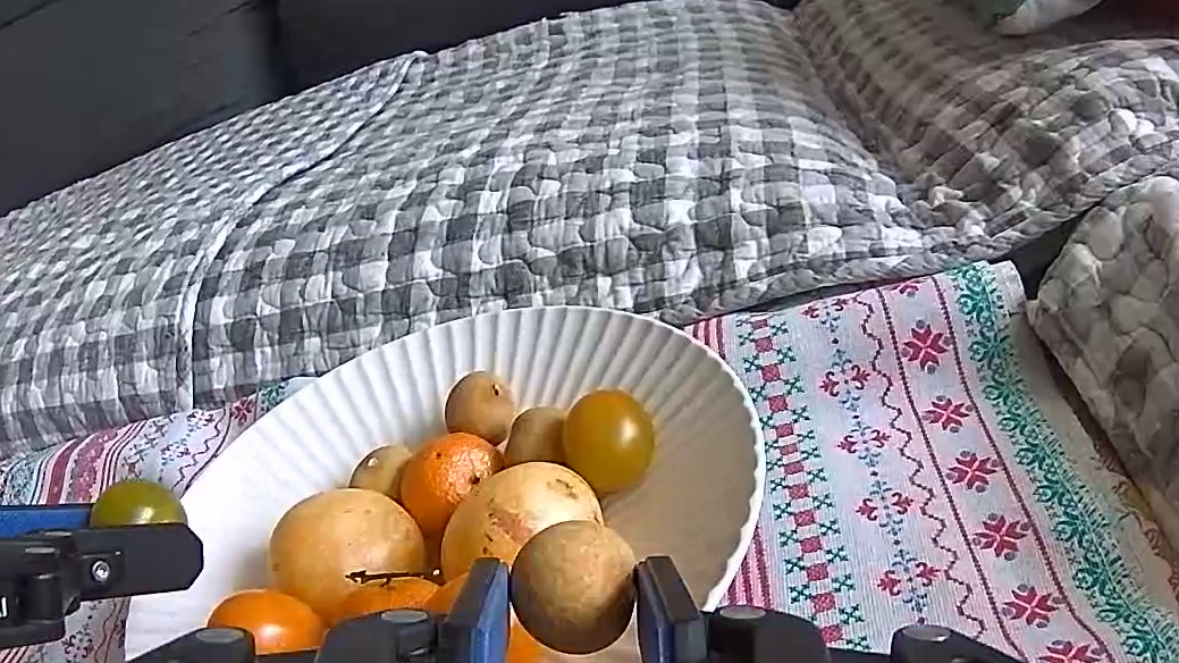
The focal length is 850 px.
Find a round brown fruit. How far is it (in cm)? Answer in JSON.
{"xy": [573, 588], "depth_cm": 13.5}
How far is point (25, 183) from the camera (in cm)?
93.8
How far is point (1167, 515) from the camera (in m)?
0.211
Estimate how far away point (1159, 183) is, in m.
0.242
